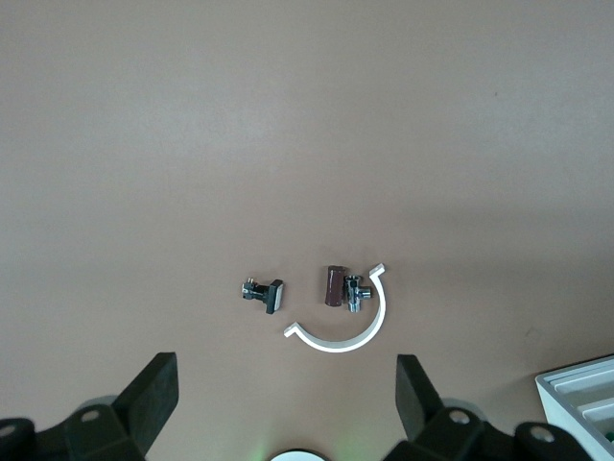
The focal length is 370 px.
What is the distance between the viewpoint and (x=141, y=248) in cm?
62.6

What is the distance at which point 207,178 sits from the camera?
1.954 feet

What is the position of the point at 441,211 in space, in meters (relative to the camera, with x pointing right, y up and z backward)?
(0.207, 0.036, -0.582)

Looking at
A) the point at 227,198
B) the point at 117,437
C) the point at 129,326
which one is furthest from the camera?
the point at 129,326

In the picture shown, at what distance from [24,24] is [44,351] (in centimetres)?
54.9

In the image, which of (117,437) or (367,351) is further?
(367,351)

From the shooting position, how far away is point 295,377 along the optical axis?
25.73 inches

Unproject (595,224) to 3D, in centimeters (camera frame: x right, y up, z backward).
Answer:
(44.2, 1.6, -57.1)

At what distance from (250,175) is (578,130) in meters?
0.498

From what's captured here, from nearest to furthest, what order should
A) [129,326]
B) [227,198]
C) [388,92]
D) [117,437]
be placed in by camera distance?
[117,437] → [388,92] → [227,198] → [129,326]

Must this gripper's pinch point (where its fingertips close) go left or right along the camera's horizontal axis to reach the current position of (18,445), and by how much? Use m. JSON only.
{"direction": "left", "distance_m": 0.064}

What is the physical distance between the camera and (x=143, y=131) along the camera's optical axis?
58.7cm

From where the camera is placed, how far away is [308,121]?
1.866 feet

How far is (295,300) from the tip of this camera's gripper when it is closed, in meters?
0.464

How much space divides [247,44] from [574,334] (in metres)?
0.696

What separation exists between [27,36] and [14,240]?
0.332 meters

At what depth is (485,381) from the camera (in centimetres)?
63.3

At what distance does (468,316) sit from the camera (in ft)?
2.008

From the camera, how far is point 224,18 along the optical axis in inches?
21.57

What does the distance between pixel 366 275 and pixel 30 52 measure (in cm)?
63.4

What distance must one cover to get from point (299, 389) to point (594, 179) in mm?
583

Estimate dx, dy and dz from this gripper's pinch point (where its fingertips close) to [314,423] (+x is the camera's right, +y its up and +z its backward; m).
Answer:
(0.018, -0.278, -0.504)

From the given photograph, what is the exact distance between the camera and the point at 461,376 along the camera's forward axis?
24.94 inches

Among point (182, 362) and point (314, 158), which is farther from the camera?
point (182, 362)

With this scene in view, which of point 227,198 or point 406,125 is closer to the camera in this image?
point 406,125

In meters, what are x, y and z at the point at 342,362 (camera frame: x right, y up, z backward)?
(0.055, -0.221, -0.642)

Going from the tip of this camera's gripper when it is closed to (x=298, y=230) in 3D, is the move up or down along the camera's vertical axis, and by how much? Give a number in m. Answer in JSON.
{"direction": "up", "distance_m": 0.068}
